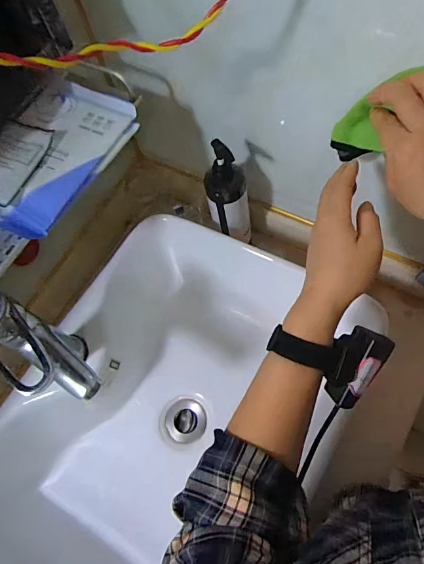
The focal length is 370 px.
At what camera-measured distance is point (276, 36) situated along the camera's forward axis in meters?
0.383

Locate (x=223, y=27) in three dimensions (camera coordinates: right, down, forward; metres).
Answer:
(0.012, -0.264, 0.411)

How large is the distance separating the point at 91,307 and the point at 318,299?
0.307m

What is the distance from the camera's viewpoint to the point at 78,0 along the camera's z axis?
0.484 meters

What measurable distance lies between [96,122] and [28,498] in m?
0.485

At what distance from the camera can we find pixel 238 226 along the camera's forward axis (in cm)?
56.3

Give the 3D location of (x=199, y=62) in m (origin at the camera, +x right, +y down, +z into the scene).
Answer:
(-0.015, -0.257, 0.461)

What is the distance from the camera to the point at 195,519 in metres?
0.261

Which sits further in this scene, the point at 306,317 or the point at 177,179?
the point at 177,179

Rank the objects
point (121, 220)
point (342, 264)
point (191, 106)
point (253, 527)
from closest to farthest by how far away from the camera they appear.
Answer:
point (253, 527) < point (342, 264) < point (191, 106) < point (121, 220)

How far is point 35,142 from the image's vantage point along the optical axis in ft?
1.419

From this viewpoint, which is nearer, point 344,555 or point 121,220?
point 344,555

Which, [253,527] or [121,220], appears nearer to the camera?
[253,527]

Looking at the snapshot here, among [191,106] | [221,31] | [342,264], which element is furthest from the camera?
[191,106]

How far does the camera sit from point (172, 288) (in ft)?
1.873

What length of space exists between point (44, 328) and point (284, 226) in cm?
40.2

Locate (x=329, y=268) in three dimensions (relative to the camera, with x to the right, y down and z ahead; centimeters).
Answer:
(9.8, -1.0, 30.6)

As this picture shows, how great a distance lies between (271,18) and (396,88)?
0.455 feet

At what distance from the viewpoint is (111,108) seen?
44.2 cm

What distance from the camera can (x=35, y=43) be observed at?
41.1cm

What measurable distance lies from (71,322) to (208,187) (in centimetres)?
25.6

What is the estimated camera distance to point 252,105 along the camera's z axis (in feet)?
1.524

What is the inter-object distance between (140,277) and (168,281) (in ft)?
0.168
